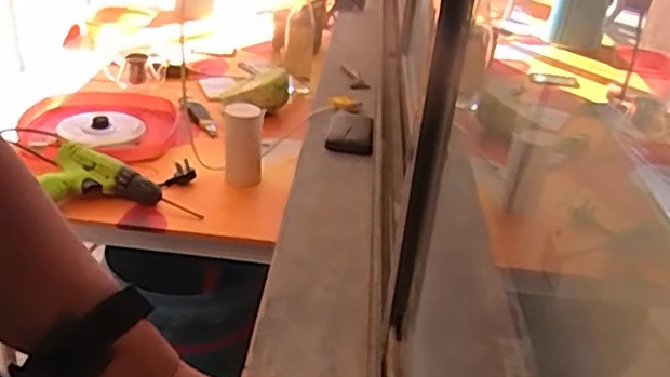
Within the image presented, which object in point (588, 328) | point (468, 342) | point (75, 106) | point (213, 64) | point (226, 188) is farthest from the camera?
point (213, 64)

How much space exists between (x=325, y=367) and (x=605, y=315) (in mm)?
496

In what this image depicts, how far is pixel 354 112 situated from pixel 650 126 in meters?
0.612

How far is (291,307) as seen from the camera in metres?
0.703

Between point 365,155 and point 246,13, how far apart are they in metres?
1.323

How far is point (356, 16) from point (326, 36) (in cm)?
9.8

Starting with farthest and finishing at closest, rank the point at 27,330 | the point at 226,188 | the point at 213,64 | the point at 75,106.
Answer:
1. the point at 213,64
2. the point at 75,106
3. the point at 226,188
4. the point at 27,330

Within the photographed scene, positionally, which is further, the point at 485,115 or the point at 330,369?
the point at 485,115

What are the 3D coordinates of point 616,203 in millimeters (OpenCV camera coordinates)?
(418, 23, 1052)

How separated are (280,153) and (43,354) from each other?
2.914ft

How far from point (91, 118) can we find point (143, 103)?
12.9cm

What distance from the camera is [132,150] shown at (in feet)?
3.908

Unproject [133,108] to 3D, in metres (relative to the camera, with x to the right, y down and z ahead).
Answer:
(-0.398, -0.158, 1.317)

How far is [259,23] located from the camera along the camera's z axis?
7.112ft

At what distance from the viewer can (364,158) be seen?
1034 millimetres

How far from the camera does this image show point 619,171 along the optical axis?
113.6cm

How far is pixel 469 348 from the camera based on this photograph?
0.688 m

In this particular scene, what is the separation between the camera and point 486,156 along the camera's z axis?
48.54 inches

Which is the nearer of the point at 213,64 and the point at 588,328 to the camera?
the point at 588,328

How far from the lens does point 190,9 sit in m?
1.907

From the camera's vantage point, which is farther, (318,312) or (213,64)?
(213,64)

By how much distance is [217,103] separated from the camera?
1.412m

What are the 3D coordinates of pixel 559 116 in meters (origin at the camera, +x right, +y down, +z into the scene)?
(0.461, -0.150, 1.453)
